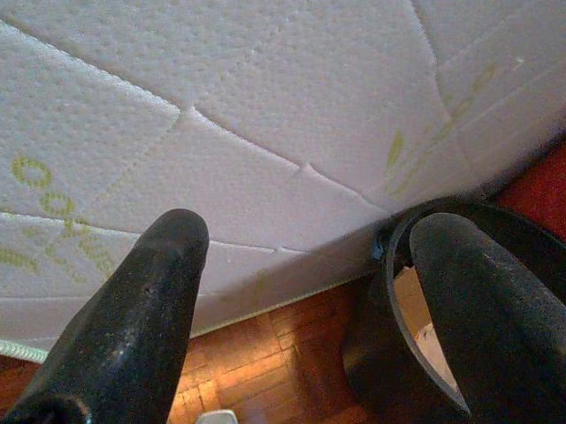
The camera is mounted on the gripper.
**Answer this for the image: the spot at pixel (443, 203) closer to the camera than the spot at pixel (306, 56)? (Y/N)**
N

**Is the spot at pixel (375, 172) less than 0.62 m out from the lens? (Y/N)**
Y

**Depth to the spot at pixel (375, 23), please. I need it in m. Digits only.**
0.172

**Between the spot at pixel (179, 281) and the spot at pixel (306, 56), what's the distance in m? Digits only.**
0.137

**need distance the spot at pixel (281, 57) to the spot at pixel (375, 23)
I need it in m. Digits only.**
0.049

